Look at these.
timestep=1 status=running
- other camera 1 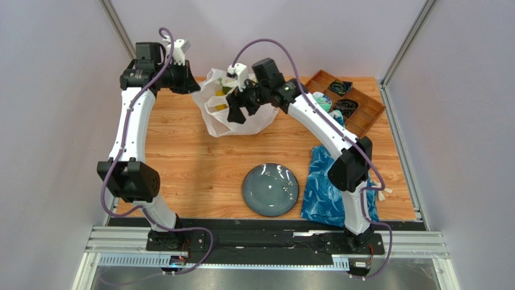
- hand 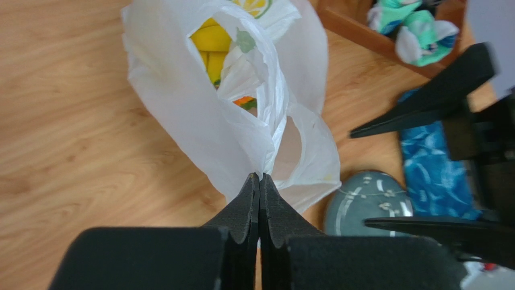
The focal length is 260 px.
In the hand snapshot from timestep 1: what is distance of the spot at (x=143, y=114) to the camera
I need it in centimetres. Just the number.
40.8
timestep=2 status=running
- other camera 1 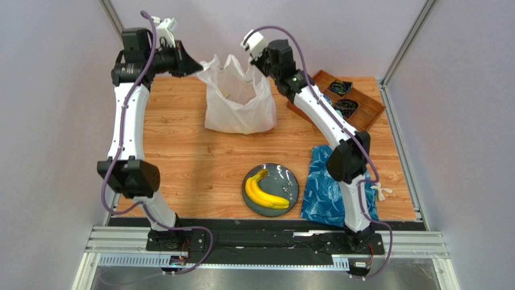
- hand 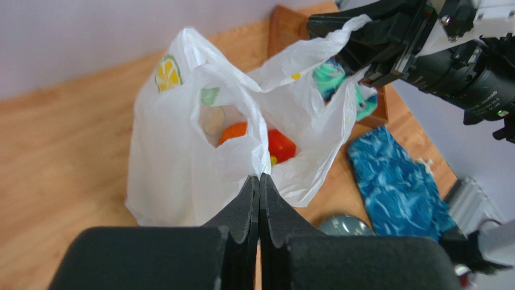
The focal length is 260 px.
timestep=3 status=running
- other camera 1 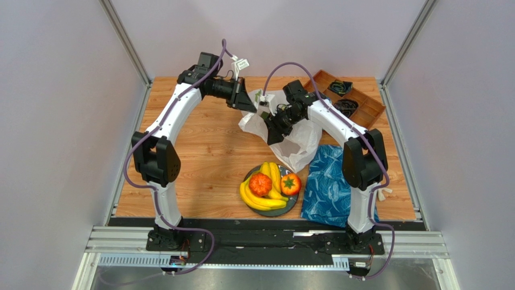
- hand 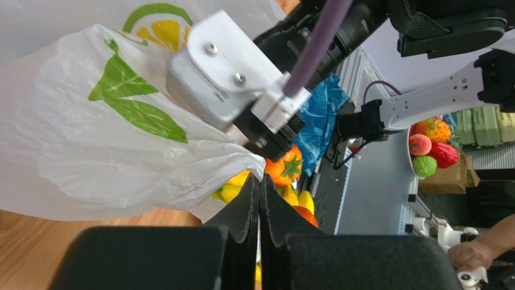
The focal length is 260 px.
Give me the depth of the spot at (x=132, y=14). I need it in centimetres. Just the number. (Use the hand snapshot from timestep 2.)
44.4
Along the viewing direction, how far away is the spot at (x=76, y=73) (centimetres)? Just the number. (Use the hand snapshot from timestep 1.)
38.3
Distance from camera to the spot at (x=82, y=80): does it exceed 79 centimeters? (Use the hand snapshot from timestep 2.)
no
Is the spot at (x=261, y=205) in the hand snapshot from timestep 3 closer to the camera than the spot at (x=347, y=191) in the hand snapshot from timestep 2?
yes
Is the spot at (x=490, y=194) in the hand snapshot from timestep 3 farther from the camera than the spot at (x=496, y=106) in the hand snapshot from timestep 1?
yes
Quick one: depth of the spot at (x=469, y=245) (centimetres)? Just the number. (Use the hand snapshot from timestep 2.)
59.5
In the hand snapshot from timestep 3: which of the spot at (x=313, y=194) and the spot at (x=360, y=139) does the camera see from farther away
spot at (x=360, y=139)
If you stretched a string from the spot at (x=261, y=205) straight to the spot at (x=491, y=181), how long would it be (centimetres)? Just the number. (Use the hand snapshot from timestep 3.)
476.2
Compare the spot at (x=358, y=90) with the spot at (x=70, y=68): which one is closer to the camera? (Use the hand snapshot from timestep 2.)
spot at (x=70, y=68)
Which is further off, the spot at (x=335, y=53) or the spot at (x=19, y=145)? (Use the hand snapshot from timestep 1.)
spot at (x=335, y=53)
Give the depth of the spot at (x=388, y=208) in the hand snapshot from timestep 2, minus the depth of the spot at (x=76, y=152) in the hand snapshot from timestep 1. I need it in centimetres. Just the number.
25.7
